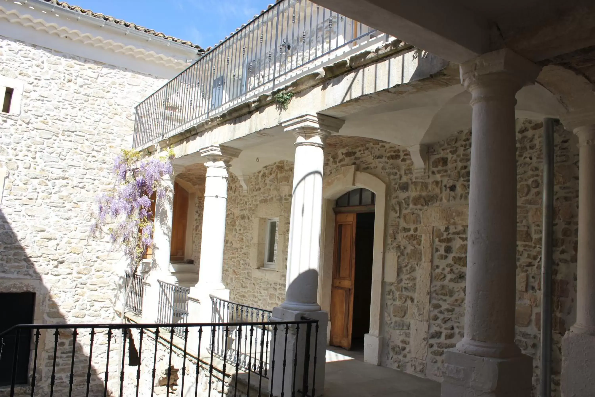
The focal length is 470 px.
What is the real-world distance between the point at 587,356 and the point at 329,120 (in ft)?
10.6

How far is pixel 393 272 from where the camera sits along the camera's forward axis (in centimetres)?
644

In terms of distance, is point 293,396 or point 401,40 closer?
point 401,40

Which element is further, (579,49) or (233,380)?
(233,380)

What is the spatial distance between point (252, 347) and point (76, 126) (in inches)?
257

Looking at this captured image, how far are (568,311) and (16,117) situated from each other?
10491 mm

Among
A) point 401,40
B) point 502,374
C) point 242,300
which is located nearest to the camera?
point 502,374

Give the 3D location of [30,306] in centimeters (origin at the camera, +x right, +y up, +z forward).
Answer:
(-570, -230, 1002)

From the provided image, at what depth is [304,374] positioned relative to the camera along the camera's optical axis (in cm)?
465

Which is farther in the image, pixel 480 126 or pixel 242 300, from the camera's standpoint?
pixel 242 300

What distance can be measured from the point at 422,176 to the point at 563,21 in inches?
138

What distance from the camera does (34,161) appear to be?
1007cm

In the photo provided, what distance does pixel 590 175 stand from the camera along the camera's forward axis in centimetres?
427

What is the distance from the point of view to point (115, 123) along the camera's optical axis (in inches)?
435

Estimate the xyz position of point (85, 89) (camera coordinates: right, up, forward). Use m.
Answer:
(-4.84, 2.48, 10.71)

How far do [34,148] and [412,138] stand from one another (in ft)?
26.9

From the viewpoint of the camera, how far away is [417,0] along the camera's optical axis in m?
2.94

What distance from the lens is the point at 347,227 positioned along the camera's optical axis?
769 centimetres

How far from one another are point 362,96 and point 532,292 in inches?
110

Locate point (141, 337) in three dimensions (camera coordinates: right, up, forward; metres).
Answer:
(-1.21, -1.08, 3.62)

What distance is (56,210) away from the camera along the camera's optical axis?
33.7ft

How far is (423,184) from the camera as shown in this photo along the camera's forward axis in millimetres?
6270

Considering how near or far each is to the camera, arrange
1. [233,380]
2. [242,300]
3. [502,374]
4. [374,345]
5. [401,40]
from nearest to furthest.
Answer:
[502,374], [401,40], [233,380], [374,345], [242,300]
